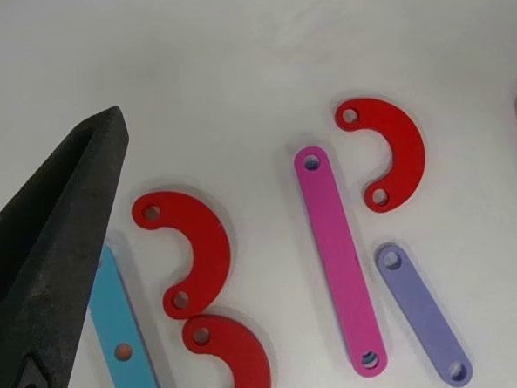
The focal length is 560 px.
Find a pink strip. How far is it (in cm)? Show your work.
Position in the image: (356, 315)
Edge pixels: (307, 147), (373, 376)
Size in pixels = √((373 − 307)² + (376 − 147)²) = 238 px
True size ≈ 13.2 cm
Distance from the camera = focal length × true size ÷ size in pixels = 560 × 13.2 ÷ 238 = 31.1 cm
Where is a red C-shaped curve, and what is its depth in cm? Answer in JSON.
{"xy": [173, 210], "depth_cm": 31.3}
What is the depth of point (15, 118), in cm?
32.2
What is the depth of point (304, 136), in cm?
33.2
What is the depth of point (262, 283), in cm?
31.7
